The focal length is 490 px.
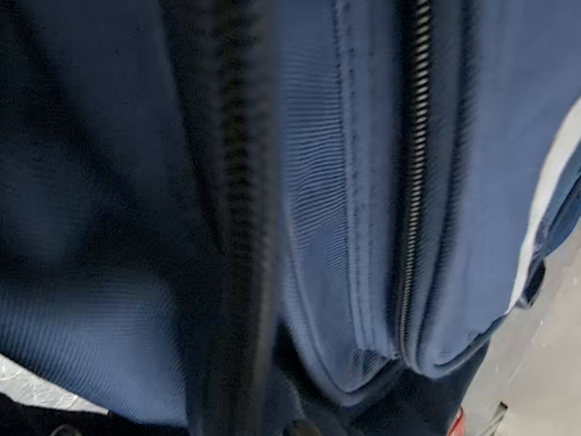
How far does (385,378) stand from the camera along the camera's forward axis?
174mm

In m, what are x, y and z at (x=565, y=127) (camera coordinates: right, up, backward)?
(0.066, 0.022, -0.139)

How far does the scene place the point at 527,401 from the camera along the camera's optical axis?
2.634ft

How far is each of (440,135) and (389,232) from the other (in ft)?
0.088

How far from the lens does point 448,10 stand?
0.086 m

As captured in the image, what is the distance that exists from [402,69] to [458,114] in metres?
0.013

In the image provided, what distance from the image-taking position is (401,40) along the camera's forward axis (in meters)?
0.091

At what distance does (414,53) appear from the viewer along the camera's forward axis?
0.092m

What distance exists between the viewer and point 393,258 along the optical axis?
0.128 meters

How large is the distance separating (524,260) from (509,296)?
1.2 centimetres

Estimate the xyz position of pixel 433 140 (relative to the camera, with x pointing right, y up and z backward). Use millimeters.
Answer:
(27, 15, -104)

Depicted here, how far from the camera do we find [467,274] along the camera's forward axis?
0.447 feet

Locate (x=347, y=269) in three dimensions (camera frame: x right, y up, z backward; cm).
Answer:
(1.2, -1.1, -12.0)

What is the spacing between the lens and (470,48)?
0.090 metres

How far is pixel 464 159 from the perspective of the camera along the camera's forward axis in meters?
0.106
